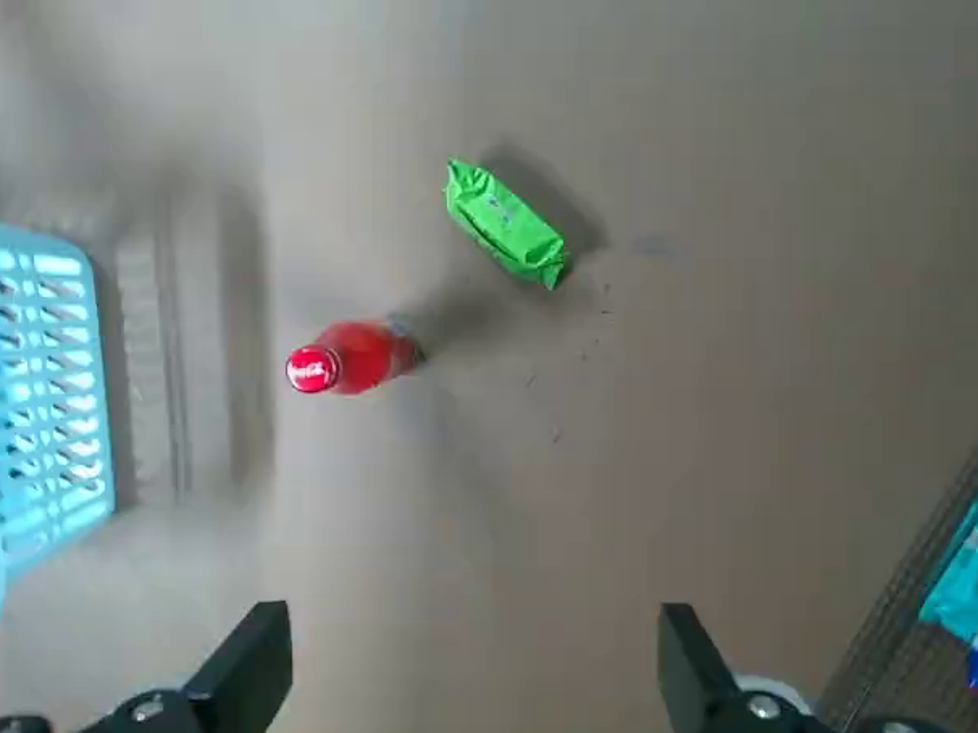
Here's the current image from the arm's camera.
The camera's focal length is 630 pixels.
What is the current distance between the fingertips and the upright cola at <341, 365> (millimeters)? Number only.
259
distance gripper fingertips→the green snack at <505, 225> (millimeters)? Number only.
369
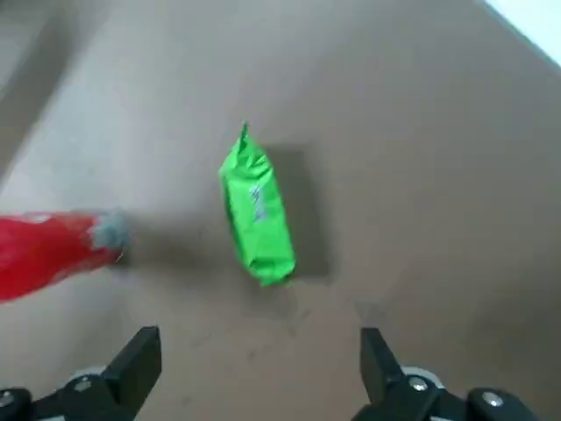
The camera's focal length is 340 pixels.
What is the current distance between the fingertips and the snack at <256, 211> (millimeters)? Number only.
106
